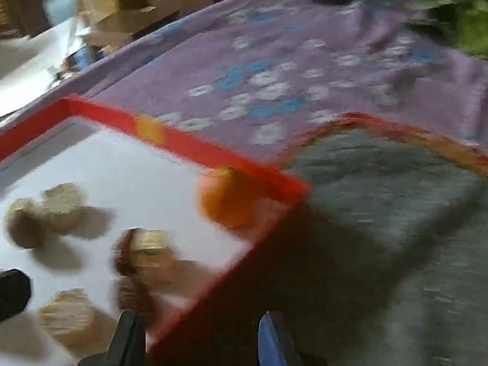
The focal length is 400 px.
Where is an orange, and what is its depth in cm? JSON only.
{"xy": [229, 193], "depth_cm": 20.4}
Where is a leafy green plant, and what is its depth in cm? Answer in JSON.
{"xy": [484, 6], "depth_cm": 27.2}
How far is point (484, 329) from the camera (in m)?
0.153
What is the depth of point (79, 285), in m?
0.211
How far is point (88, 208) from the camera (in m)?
0.256
